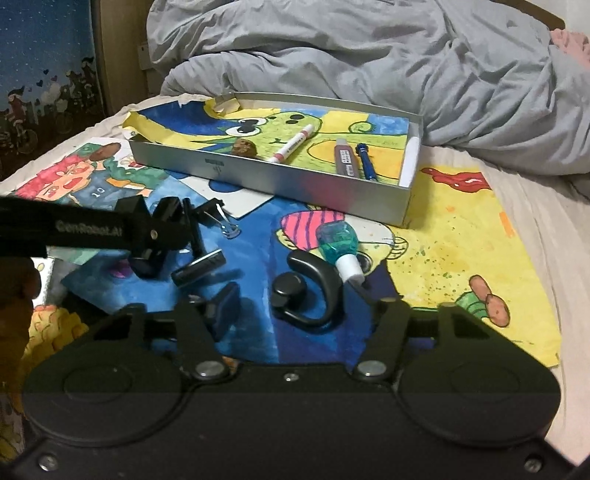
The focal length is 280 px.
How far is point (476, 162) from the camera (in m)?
0.305
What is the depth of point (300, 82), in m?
0.429
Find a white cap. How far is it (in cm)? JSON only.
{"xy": [349, 267], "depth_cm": 16.0}
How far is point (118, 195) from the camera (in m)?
0.270
